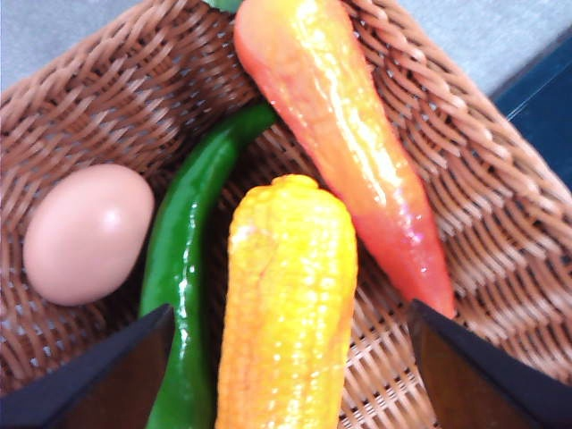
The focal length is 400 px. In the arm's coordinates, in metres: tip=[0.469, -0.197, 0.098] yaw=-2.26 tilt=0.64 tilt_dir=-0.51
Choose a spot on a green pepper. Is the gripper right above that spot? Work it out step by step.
Green pepper: at (185, 402)
Where the gripper would land: (299, 313)
Error right in the picture ≈ -0.045 m
Error up in the picture ≈ -0.030 m
Picture right, in the arm's axes = (cos(yaw), sin(yaw)) = (cos(-2.26), sin(-2.26)) = (-0.636, -0.772)
Picture up, in the arm's axes = (-sin(yaw), cos(yaw)) = (0.772, -0.636)
Move = error right × picture right + error up × picture up = -0.045 × (-0.636, -0.772) + (-0.030) × (0.772, -0.636) = (0.005, 0.054) m
New position = tip + move = (0.469, -0.197) + (0.005, 0.054) = (0.474, -0.143) m
Distance to move = √(0.005² + 0.054²) = 0.054 m
Lined up (within 0.02 m)? 0.054 ≥ 0.02, so no
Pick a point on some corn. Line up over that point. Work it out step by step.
Corn: at (292, 254)
Where the gripper would land: (299, 313)
Error right in the picture ≈ -0.002 m
Error up in the picture ≈ 0.019 m
Picture right, in the arm's axes = (cos(yaw), sin(yaw)) = (cos(-2.26), sin(-2.26)) = (-0.636, -0.772)
Picture up, in the arm's axes = (-sin(yaw), cos(yaw)) = (0.772, -0.636)
Move = error right × picture right + error up × picture up = -0.002 × (-0.636, -0.772) + 0.019 × (0.772, -0.636) = (0.016, -0.011) m
New position = tip + move = (0.469, -0.197) + (0.016, -0.011) = (0.485, -0.208) m
Distance to move = √(0.016² + (-0.011)²) = 0.019 m
Lined up already (within 0.02 m)? 0.019 < 0.02, so yes
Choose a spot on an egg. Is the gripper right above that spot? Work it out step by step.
Egg: at (84, 239)
Where the gripper would land: (299, 313)
Error right in the picture ≈ -0.084 m
Error up in the picture ≈ 0.029 m
Picture right, in the arm's axes = (cos(yaw), sin(yaw)) = (cos(-2.26), sin(-2.26)) = (-0.636, -0.772)
Picture up, in the arm's axes = (-sin(yaw), cos(yaw)) = (0.772, -0.636)
Move = error right × picture right + error up × picture up = -0.084 × (-0.636, -0.772) + 0.029 × (0.772, -0.636) = (0.076, 0.046) m
New position = tip + move = (0.469, -0.197) + (0.076, 0.046) = (0.545, -0.151) m
Distance to move = √(0.076² + 0.046²) = 0.089 m
Lined up (within 0.02 m)? 0.089 ≥ 0.02, so no
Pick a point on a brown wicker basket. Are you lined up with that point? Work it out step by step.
Brown wicker basket: at (130, 98)
Where the gripper would land: (299, 313)
Error right in the picture ≈ -0.071 m
Error up in the picture ≈ 0.089 m
Picture right, in the arm's axes = (cos(yaw), sin(yaw)) = (cos(-2.26), sin(-2.26)) = (-0.636, -0.772)
Picture up, in the arm's axes = (-sin(yaw), cos(yaw)) = (0.772, -0.636)
Move = error right × picture right + error up × picture up = -0.071 × (-0.636, -0.772) + 0.089 × (0.772, -0.636) = (0.114, -0.002) m
New position = tip + move = (0.469, -0.197) + (0.114, -0.002) = (0.583, -0.199) m
Distance to move = √(0.114² + (-0.002)²) = 0.114 m
Lined up (within 0.02 m)? 0.114 ≥ 0.02, so no
